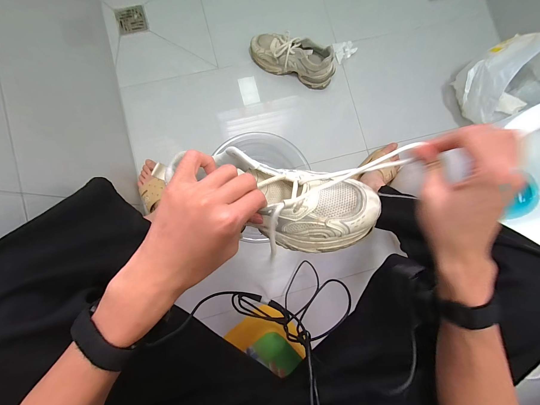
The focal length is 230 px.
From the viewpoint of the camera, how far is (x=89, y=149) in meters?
0.642

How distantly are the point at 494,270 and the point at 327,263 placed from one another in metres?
0.582

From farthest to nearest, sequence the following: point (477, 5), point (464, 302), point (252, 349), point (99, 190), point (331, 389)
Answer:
1. point (477, 5)
2. point (252, 349)
3. point (99, 190)
4. point (331, 389)
5. point (464, 302)

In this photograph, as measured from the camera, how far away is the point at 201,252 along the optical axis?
18.7 cm

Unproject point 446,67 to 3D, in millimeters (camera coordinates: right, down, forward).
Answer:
(689, -529, 893)

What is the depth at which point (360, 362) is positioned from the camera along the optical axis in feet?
1.141

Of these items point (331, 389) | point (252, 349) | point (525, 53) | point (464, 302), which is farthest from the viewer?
point (525, 53)

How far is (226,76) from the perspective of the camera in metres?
0.844

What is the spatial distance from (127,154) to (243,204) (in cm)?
74.7

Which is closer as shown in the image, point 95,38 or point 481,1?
point 95,38

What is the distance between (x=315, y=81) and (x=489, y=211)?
2.400 feet

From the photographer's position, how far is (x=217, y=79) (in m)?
0.833

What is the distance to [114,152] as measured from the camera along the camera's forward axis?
2.360 feet

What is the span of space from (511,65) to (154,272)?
39.96 inches

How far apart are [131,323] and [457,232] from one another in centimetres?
30.7

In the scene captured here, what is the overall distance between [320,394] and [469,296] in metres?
0.263

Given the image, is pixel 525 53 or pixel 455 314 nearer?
pixel 455 314

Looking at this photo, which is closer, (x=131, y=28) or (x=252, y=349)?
(x=252, y=349)

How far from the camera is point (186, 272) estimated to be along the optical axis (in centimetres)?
19.3

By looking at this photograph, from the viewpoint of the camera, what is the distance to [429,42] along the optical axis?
0.926 metres

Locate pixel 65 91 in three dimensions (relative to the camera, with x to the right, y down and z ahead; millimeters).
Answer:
(-536, -289, 597)

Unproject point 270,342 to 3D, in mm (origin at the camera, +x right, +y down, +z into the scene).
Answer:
(2, 322, 523)

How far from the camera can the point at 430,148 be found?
246 mm
